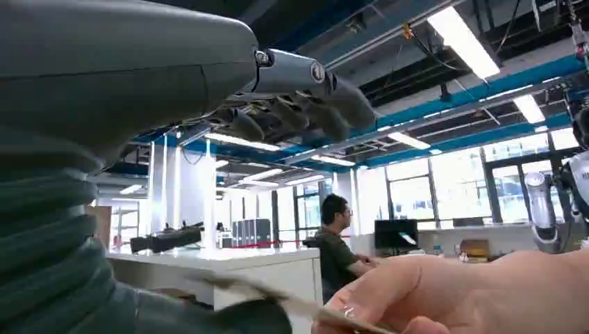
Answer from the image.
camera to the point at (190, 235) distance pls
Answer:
From the viewpoint of this photo, the point at (190, 235) is 82.7 centimeters away.
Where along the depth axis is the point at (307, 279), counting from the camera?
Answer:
Relative to the camera, the point at (307, 279) sits at a depth of 52.7 centimeters.
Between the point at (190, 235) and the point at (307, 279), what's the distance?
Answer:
The real-world distance between the point at (190, 235) and the point at (307, 279) is approximately 43.6 centimeters.
